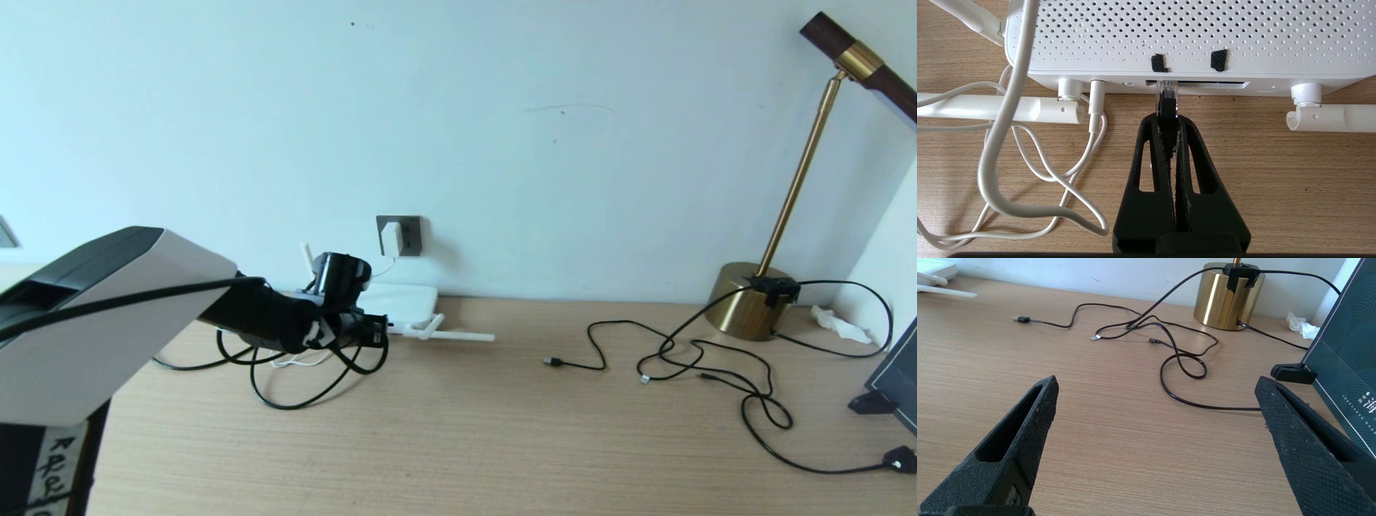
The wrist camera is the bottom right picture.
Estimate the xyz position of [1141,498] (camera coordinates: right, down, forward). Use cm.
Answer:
(-0.5, 10.1, 22.7)

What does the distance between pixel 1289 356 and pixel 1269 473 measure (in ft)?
0.94

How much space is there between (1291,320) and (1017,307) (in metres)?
0.58

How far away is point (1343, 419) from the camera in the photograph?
0.34 metres

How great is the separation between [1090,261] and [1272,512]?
22.68 inches

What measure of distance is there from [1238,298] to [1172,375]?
0.23m

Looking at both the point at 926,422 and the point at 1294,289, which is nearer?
the point at 926,422

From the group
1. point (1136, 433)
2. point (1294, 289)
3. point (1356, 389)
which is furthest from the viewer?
point (1294, 289)

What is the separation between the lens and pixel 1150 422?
30.4cm

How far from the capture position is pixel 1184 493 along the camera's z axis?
0.24 metres

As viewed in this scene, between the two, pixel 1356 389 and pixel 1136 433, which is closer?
pixel 1136 433

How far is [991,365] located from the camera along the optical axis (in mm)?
354

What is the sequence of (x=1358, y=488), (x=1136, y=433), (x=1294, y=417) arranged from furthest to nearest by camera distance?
(x=1136, y=433)
(x=1294, y=417)
(x=1358, y=488)

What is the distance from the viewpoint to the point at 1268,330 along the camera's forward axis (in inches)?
21.67

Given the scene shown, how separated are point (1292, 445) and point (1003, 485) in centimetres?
9.5

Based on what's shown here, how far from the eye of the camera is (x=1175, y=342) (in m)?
0.47

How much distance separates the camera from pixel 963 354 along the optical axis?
367 mm

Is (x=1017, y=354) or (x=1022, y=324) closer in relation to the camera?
(x=1017, y=354)

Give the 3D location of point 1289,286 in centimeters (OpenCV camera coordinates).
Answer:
(32.0, -22.5, 57.9)

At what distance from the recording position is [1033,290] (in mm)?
590

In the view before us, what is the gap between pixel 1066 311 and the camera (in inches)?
20.39

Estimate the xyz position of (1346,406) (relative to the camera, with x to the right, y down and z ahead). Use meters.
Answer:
(0.264, 0.027, 0.341)

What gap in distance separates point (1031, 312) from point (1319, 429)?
0.53m
